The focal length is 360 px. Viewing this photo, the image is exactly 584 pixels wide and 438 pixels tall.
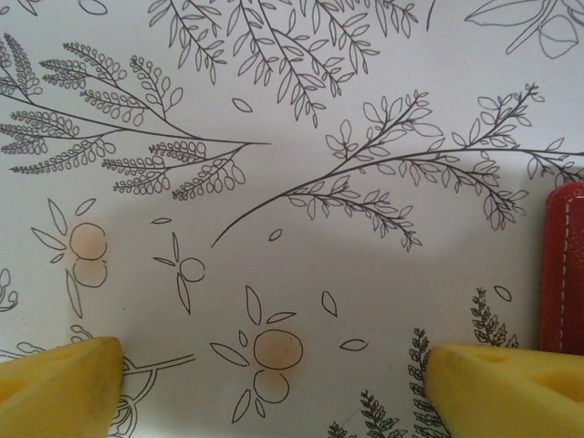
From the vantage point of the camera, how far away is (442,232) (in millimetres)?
88

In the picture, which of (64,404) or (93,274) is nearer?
(64,404)

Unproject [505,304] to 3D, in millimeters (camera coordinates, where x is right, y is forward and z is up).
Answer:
(52, 87, -21)

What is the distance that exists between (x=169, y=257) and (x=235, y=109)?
1.66 inches

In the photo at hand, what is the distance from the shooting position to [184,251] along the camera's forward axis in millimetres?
93

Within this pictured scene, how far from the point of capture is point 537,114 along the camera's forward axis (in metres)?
0.085

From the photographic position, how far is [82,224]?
0.095 metres

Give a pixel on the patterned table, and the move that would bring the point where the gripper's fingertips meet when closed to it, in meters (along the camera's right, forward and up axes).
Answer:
[274, 136], offset (-0.007, -0.004, 0.055)

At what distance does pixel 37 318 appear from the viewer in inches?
3.81

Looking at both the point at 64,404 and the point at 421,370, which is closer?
the point at 64,404

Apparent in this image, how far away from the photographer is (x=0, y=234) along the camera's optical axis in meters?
0.096

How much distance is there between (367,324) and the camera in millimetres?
90

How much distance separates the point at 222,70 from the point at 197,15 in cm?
1.5

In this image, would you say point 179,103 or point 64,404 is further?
point 179,103

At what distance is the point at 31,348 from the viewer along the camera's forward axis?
9.7cm

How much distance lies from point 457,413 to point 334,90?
81 mm

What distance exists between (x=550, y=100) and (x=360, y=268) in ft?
0.200

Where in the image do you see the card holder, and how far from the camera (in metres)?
[566, 265], 0.080 metres

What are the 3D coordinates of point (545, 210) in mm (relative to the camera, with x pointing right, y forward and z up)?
(61, 85, 2)
